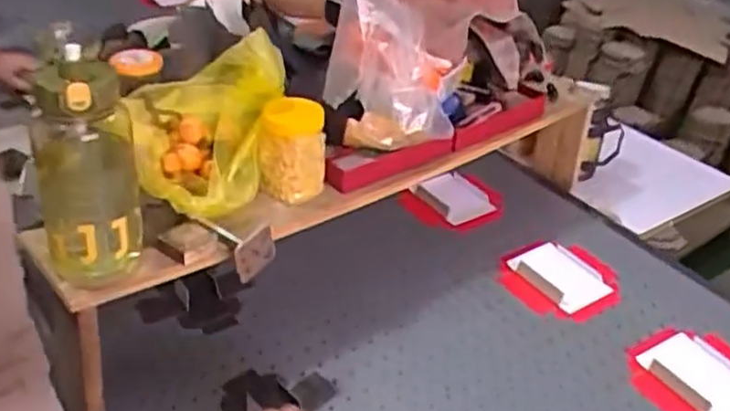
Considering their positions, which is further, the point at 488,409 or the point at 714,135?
the point at 714,135

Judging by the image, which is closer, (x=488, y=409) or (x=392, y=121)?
(x=488, y=409)

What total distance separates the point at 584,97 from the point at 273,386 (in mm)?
667

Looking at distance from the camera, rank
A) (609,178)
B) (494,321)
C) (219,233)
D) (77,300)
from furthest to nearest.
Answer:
(609,178) → (494,321) → (219,233) → (77,300)

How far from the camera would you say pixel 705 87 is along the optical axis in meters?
2.637

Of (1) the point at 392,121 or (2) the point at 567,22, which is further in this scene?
(2) the point at 567,22

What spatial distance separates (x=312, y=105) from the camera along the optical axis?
2.831ft

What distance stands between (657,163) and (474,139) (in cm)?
47.6

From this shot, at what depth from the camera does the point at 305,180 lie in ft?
2.863

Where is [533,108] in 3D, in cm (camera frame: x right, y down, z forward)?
(24.8, -14.4, 105.8)

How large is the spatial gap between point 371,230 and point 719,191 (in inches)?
24.98

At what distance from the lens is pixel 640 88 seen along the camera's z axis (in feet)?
8.648

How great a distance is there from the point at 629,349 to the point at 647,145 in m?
0.526

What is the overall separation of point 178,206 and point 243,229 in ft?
0.271

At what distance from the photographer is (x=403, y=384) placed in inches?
34.51

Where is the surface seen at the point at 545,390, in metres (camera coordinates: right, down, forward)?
(0.220, 0.225, 0.866)

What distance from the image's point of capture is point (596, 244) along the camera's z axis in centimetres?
111.1

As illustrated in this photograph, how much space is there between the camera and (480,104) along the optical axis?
1071 millimetres

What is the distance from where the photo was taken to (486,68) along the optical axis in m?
1.101

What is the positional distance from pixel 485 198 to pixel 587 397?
0.455m

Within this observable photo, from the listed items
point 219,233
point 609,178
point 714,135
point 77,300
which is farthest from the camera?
point 714,135

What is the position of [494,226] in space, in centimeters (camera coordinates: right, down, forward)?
(21.5, 3.4, 118.9)

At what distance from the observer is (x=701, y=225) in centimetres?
254.6
